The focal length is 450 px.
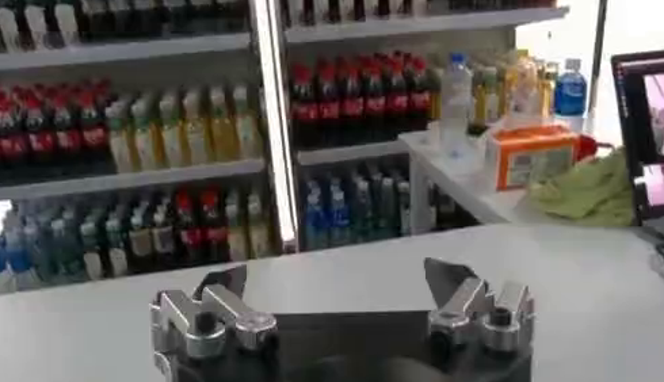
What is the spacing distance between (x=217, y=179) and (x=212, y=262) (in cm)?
27.5

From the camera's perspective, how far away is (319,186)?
152.4 cm

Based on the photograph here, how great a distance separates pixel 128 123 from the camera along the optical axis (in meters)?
1.29

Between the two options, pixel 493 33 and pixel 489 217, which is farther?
pixel 493 33

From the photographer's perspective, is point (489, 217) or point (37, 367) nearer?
point (37, 367)

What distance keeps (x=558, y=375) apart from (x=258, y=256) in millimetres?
1104

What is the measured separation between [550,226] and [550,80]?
35.05 inches

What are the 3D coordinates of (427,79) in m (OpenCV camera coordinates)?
(0.296, -0.346, 1.382)

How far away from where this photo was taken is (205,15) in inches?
49.12

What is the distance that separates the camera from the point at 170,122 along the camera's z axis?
1281mm

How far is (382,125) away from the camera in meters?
1.39

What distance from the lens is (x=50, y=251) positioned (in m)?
1.33

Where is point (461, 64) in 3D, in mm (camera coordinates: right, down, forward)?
(278, -272, 956)

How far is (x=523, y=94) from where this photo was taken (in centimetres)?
101.4

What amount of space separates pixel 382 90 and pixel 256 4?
450 millimetres

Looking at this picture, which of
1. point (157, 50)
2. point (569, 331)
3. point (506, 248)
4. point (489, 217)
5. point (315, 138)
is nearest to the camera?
point (569, 331)

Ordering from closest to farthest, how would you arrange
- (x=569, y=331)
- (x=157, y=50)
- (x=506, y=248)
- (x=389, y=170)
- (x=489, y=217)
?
(x=569, y=331)
(x=506, y=248)
(x=489, y=217)
(x=157, y=50)
(x=389, y=170)

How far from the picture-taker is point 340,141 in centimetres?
138.2

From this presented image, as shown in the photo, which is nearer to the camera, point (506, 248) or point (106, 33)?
point (506, 248)

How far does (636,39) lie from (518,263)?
6.811 feet

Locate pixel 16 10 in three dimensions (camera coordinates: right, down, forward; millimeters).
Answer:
(-839, -480, 1159)

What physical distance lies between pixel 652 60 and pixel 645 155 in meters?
0.14

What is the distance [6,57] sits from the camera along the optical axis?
115.9 cm
